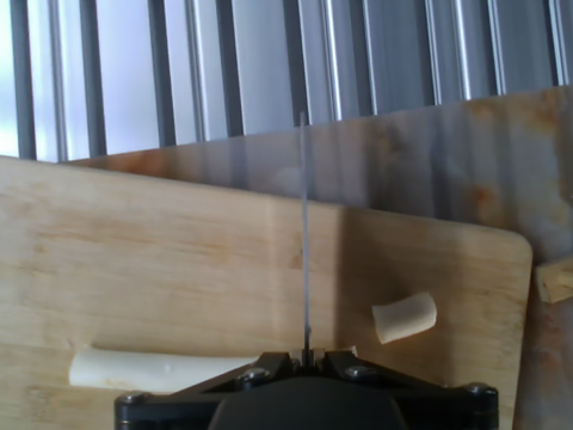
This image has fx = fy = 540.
Seen from the camera, pixel (351, 170) lies at a depth of 31.7 centimetres.
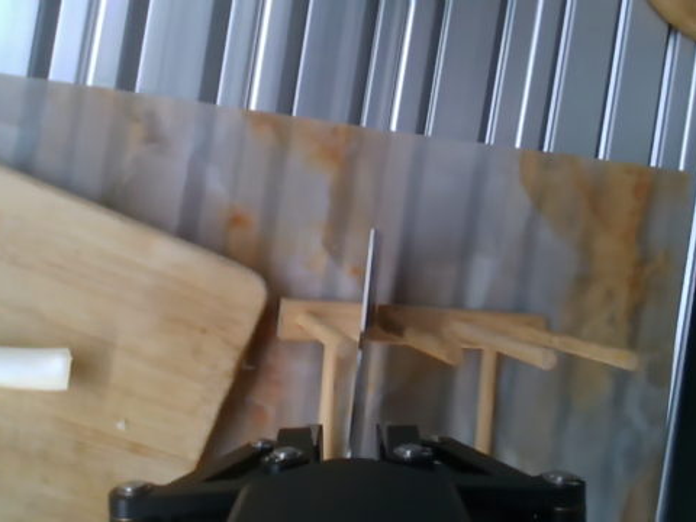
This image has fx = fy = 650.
Seen from the camera, pixel (34, 458) lies at a depth of 31.0 centimetres.
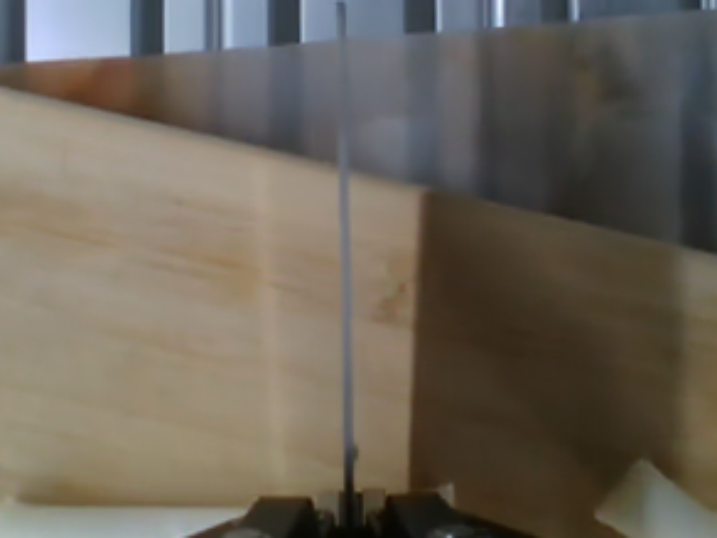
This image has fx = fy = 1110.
Seen from the camera, pixel (170, 526) lies at a depth of 29.4 centimetres.
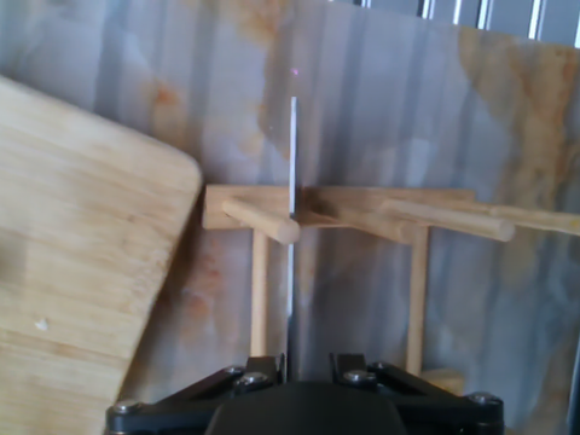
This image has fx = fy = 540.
Seen from the camera, pixel (435, 163) lies at a depth of 31.9 centimetres.
